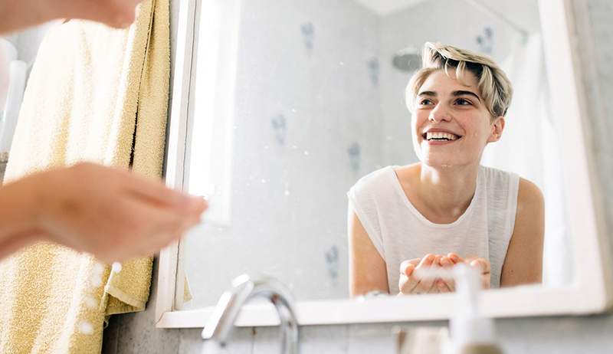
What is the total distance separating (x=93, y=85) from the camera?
4.05ft

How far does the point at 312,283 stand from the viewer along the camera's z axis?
0.84 metres

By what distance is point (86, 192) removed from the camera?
348mm

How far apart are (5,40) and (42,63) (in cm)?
40

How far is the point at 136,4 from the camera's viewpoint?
0.51 meters

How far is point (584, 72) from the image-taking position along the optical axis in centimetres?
62

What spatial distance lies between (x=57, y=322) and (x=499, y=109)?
88cm

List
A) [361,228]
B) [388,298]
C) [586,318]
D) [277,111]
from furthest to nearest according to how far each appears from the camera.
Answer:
[277,111]
[361,228]
[388,298]
[586,318]

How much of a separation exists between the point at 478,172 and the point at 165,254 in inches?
23.7

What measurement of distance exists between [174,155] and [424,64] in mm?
532

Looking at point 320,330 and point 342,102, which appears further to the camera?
point 342,102

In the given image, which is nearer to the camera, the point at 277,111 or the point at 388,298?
the point at 388,298

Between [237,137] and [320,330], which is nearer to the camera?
[320,330]

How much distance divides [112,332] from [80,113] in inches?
19.4

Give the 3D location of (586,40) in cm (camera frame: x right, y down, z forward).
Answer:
(33, -16, 63)

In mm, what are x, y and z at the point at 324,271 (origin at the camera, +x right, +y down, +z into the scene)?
(28, 148, 839)

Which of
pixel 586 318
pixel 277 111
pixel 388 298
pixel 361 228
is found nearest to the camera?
pixel 586 318

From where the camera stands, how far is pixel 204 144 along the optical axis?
109cm

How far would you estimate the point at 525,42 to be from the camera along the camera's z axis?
0.73 metres

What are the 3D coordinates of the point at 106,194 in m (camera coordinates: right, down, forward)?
(-0.13, 0.01, 0.35)

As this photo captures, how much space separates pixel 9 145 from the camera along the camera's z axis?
148 cm

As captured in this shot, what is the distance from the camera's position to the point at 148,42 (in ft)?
3.83

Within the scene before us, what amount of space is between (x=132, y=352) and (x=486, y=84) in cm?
81
